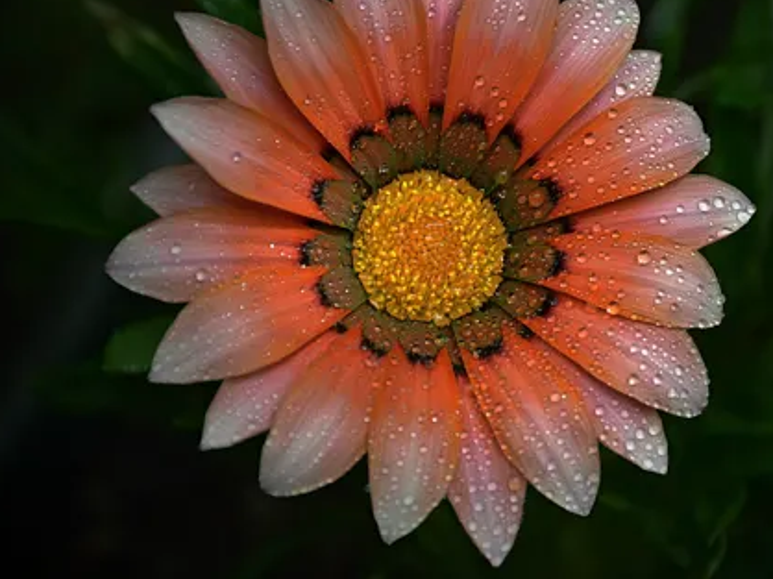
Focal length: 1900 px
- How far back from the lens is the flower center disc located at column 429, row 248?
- About 23.3 cm.
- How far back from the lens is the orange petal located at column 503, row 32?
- About 21.5 cm.
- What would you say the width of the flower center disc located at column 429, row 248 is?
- About 1.8 cm.
